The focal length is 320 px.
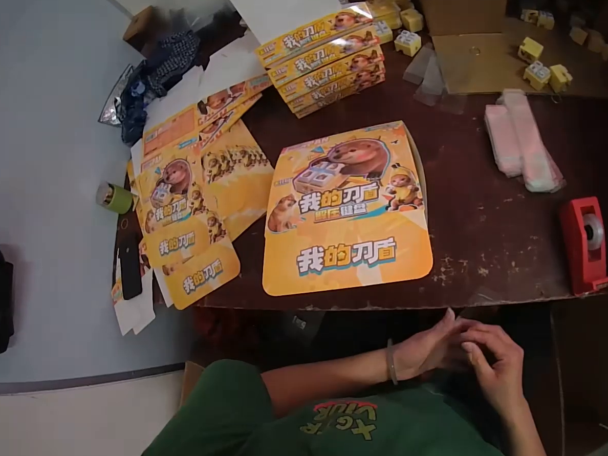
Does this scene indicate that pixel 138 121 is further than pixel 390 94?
Yes

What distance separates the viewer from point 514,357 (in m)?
0.304

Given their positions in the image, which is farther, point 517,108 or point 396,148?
point 517,108

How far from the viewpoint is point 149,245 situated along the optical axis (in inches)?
27.46

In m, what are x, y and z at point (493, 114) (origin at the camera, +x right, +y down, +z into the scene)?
(0.334, -0.212, 0.464)

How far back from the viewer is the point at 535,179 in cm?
41.5

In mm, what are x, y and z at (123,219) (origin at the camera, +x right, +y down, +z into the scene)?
(-505, -31, 774)

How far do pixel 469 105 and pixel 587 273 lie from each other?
36.8 centimetres

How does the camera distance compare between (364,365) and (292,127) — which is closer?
(364,365)

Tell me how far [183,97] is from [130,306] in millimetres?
546

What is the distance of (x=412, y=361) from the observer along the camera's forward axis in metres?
0.372

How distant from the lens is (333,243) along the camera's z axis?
35.8 centimetres

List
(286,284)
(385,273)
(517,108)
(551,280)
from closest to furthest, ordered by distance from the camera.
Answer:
(385,273), (286,284), (551,280), (517,108)

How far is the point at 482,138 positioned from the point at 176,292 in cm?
69.4

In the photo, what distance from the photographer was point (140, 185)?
2.395 feet

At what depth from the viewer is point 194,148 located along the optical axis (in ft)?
2.208

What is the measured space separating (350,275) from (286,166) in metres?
0.212

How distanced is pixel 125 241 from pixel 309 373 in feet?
2.052

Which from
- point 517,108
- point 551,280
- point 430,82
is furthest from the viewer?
point 430,82

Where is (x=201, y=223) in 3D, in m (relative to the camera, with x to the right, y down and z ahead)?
(-0.218, -0.011, 0.643)

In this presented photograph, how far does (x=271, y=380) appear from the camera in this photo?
0.402 metres

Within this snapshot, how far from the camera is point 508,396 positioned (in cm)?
29.5

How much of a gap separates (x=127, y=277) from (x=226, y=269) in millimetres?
320
